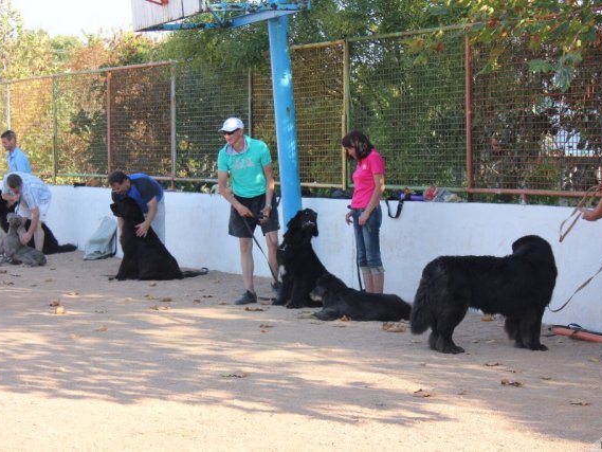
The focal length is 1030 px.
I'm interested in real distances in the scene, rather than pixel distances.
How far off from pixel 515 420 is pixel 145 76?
444 inches

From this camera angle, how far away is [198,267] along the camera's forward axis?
47.8 ft

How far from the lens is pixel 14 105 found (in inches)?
804

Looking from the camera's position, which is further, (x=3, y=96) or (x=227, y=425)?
(x=3, y=96)

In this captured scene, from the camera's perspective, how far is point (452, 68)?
429 inches

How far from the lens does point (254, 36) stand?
13.3 metres

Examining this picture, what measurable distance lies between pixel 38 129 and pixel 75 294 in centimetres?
851

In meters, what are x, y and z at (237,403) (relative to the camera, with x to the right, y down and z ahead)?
(-0.39, 1.10, 6.39)

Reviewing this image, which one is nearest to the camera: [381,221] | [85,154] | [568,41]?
[568,41]

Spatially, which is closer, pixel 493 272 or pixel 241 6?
pixel 493 272

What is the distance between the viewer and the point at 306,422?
19.4 ft

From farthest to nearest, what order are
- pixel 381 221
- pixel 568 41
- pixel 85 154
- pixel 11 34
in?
pixel 11 34, pixel 85 154, pixel 381 221, pixel 568 41

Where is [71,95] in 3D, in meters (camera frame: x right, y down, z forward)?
(-4.11, -2.33, 18.45)

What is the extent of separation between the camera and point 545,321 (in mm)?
9689

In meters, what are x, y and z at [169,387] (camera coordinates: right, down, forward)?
(-0.88, 1.08, 6.89)

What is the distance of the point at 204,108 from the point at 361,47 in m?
3.50

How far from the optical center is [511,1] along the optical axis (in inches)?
311

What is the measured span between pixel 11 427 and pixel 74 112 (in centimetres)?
1308

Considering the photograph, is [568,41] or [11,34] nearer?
[568,41]

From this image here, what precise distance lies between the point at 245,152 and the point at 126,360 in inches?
152

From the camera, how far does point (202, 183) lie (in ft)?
49.4

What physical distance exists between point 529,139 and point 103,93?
9.30 metres

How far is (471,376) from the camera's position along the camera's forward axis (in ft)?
23.8
